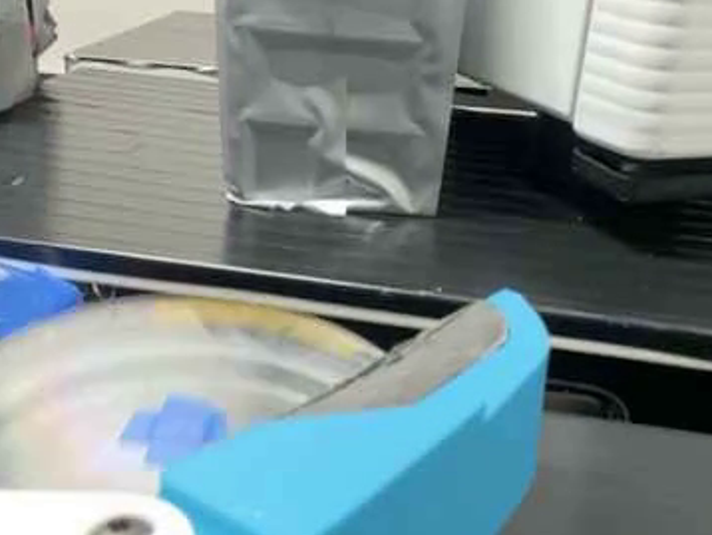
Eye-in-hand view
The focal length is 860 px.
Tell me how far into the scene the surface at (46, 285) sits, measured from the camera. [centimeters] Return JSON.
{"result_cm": 29.2}
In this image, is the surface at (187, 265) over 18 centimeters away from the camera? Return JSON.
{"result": true}
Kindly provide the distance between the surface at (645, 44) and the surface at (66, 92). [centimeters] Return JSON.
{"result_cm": 34.2}
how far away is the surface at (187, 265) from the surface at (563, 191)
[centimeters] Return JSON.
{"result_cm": 17.0}
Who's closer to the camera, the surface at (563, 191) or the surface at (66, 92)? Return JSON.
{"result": "surface at (563, 191)"}
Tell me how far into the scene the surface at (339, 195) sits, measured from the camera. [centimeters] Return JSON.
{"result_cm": 35.0}
